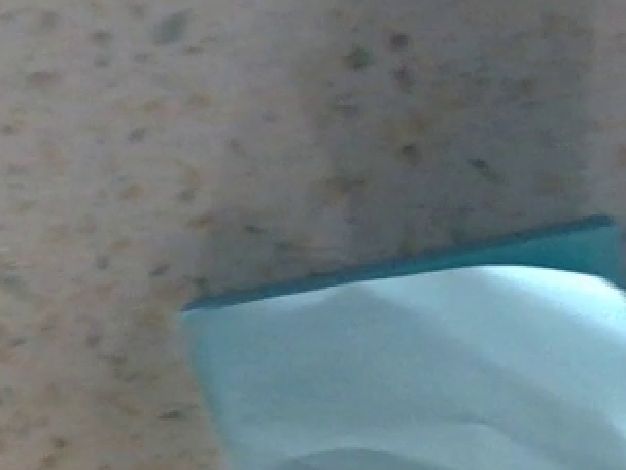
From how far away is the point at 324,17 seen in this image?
90 mm

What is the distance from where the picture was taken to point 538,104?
0.288ft

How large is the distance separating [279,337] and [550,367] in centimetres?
3.2

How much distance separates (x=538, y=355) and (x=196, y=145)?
46 mm

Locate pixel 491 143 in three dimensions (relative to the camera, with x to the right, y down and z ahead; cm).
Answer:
(2.0, -1.0, 8.9)

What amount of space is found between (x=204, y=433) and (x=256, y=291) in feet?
0.067

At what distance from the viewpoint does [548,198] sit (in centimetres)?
8.9

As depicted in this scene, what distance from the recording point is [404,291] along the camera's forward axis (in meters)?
0.090

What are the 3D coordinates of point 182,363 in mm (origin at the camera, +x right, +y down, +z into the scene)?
(-16, 16, 101)

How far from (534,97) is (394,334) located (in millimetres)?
31

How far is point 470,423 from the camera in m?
0.092

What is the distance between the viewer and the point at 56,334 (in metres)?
0.103

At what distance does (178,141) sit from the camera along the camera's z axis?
0.312ft

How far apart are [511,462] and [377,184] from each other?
36 millimetres

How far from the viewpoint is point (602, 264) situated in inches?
3.37

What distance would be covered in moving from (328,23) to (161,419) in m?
0.052

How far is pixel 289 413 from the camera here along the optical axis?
0.097 m

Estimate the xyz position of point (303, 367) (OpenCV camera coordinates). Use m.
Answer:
(-0.001, 0.016, 0.095)
